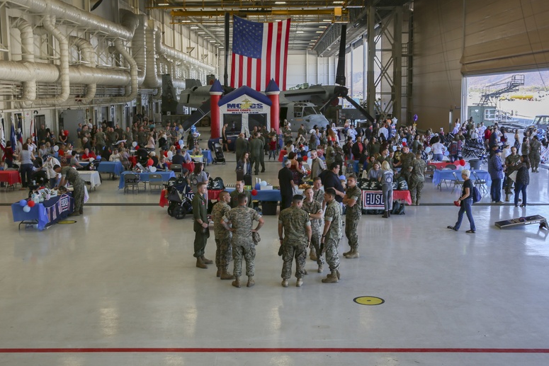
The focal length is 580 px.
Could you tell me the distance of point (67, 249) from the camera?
10938 millimetres

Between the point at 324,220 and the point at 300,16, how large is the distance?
4214 centimetres

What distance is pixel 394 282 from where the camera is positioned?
880 centimetres

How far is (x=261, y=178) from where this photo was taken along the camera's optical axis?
19.1 meters

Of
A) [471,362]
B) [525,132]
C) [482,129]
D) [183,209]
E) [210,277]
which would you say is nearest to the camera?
[471,362]

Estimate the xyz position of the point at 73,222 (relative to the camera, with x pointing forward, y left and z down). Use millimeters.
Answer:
(13285, 4571, 900)

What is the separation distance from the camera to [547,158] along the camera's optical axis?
2325 centimetres

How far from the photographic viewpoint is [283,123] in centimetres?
3496

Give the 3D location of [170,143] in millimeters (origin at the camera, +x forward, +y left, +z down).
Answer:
(25781, 4606, -1757)

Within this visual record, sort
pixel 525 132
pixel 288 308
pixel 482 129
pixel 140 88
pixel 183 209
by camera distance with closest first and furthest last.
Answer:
pixel 288 308 < pixel 183 209 < pixel 525 132 < pixel 482 129 < pixel 140 88

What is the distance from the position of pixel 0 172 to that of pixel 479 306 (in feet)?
46.8

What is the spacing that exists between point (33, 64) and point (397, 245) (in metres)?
16.3

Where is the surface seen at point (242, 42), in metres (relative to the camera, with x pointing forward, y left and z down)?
(29.94, 1.64, -7.27)

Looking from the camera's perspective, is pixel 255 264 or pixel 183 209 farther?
pixel 183 209

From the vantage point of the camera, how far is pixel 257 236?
8.99 m

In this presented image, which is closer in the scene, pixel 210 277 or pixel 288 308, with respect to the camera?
pixel 288 308

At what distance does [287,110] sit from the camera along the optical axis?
35.8 metres

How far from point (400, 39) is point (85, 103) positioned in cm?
2020

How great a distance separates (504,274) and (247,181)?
6.57 m

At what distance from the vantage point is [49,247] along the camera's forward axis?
11.1 m

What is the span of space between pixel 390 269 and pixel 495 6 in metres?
19.0

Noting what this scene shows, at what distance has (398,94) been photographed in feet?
126

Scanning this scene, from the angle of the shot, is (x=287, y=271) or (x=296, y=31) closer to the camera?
(x=287, y=271)
